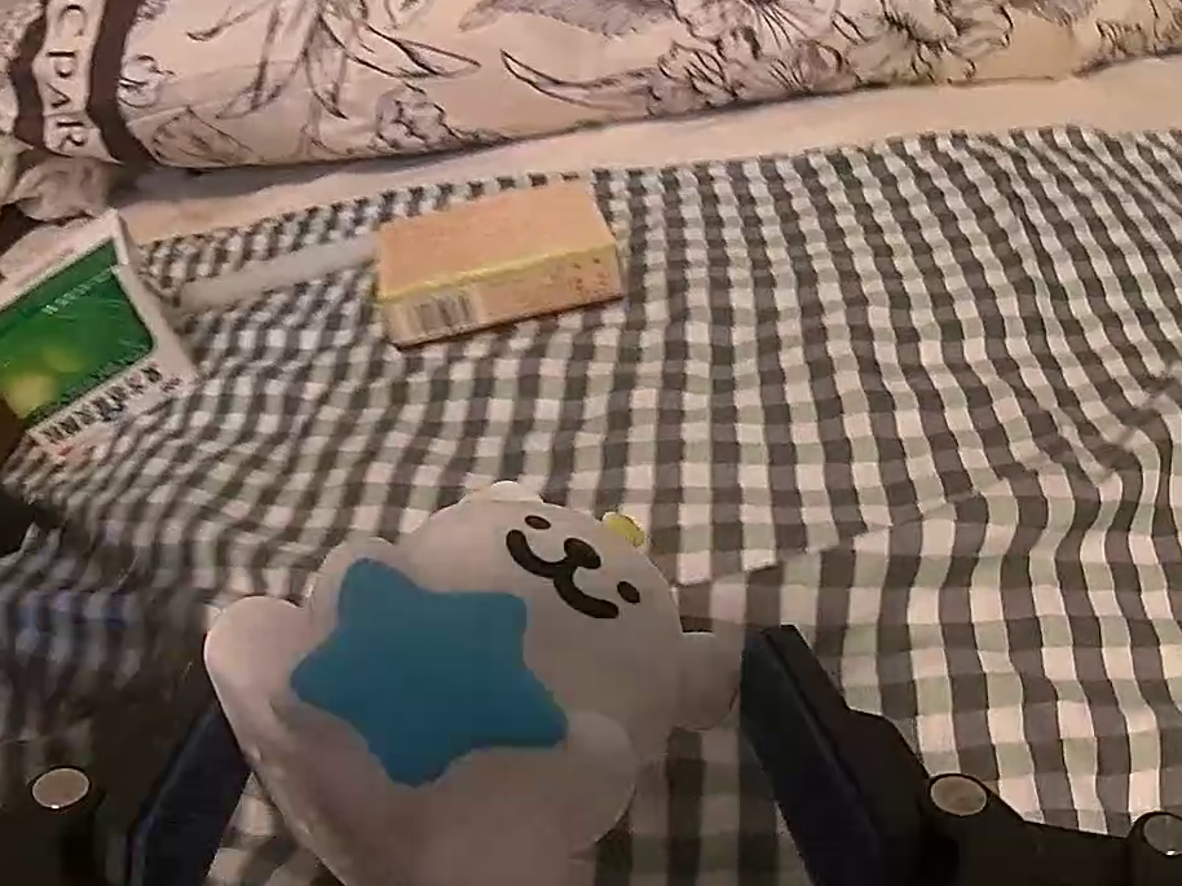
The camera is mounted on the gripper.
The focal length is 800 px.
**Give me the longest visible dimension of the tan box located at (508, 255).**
10.4 cm

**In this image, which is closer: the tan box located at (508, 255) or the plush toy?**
The plush toy

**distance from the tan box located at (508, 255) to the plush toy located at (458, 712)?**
28.0 cm

